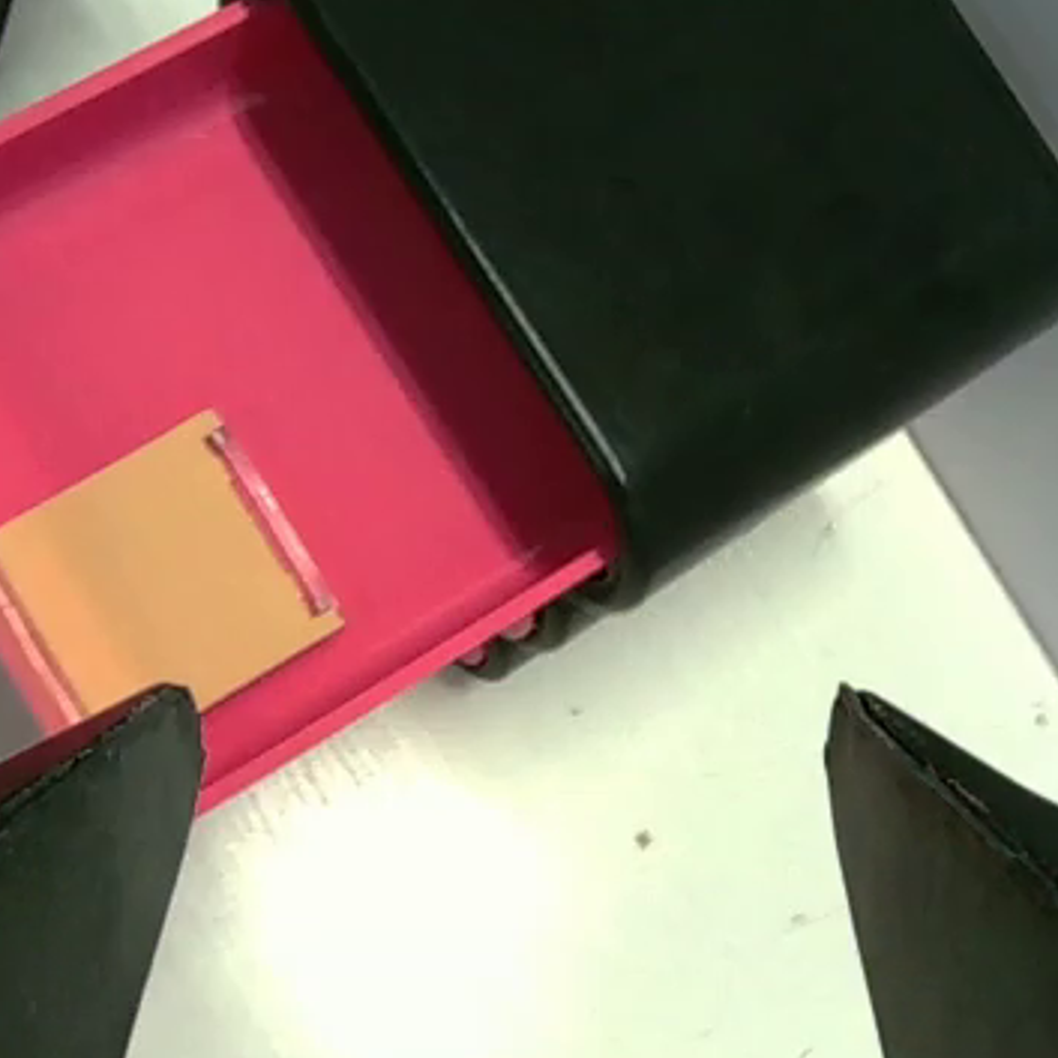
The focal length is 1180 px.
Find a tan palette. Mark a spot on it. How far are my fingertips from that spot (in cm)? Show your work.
Where the fingertips would meet: at (511, 718), depth: about 14.9 cm
Tan palette: at (157, 570), depth: about 30.0 cm
Ahead = object depth - fingertip depth = 30.0 - 14.9 = 15.1 cm
Right of the fingertips: about -9.7 cm
Down from the fingertips: about -2.1 cm
Total distance = sqrt(ahead^2 + right^2 + down^2) = sqrt(15.1^2 + (-9.7)^2 + (-2.1)^2) = 18.1 cm
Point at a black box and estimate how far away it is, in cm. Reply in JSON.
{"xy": [711, 121], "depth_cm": 31.0}
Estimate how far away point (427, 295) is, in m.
0.307
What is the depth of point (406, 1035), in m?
0.407
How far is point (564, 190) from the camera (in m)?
0.290
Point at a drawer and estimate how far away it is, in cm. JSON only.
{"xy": [52, 301], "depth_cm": 30.7}
